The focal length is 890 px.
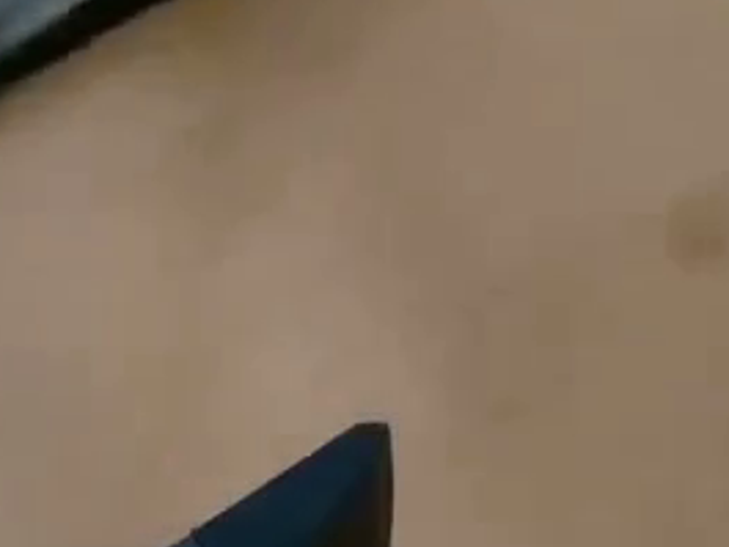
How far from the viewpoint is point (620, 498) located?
0.887ft

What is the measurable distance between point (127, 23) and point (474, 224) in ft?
0.633

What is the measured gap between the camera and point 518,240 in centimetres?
31.9

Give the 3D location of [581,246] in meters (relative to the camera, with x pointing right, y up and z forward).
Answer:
(0.078, 0.010, 0.311)

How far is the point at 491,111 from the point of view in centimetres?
34.5

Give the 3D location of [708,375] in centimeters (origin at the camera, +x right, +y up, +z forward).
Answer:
(11.3, -3.3, 27.9)

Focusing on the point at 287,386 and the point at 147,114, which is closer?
the point at 287,386

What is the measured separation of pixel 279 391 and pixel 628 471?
12.5cm

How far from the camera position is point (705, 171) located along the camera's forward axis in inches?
12.15

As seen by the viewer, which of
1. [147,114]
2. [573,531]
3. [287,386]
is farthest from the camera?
[147,114]

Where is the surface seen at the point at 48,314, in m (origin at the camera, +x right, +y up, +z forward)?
(-0.120, -0.017, 0.363)

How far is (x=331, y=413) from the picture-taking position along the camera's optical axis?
31.2cm

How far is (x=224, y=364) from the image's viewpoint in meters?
0.332

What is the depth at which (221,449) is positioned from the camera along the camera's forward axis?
318 mm

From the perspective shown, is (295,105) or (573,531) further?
(295,105)

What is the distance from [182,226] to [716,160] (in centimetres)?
20.5

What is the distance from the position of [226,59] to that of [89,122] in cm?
6.4

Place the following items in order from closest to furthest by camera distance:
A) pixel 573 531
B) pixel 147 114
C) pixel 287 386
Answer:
pixel 573 531, pixel 287 386, pixel 147 114

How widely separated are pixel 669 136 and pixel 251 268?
16.4cm

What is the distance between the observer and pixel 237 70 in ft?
1.277

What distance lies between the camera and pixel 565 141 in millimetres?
330

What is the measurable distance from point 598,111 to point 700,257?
71 millimetres

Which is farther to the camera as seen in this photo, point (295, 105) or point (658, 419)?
point (295, 105)
